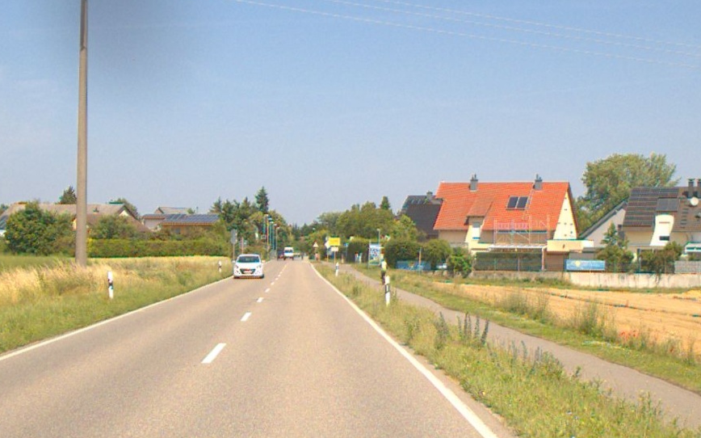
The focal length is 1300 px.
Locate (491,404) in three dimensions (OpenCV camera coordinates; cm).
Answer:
(151, 188, 1387)

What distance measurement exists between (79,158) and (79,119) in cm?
130

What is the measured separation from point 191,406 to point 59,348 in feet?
28.7

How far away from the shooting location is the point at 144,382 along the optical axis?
50.7 ft

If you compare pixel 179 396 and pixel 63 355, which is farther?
pixel 63 355

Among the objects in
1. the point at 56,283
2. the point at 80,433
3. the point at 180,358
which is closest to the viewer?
the point at 80,433

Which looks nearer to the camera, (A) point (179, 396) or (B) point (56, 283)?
(A) point (179, 396)

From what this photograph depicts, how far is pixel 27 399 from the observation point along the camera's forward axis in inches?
539

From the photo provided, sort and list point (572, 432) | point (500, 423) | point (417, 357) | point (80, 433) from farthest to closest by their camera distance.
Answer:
point (417, 357), point (500, 423), point (80, 433), point (572, 432)

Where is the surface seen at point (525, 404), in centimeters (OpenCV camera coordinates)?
(172, 174, 1279)

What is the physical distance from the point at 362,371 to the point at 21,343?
7213mm

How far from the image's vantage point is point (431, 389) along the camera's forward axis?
15249 mm

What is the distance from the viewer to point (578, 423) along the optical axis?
38.5ft

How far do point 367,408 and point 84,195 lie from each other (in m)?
32.9

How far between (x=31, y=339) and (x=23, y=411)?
10.2 m

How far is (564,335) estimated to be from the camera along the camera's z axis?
34740 millimetres

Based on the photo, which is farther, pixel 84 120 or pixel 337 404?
pixel 84 120

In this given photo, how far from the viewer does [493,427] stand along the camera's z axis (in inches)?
475

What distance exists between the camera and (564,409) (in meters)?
12.6

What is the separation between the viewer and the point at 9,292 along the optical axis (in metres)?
37.1

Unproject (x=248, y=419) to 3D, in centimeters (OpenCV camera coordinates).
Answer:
(-95, 178, 1211)

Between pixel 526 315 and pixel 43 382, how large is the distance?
105ft

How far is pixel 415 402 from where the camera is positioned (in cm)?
1411
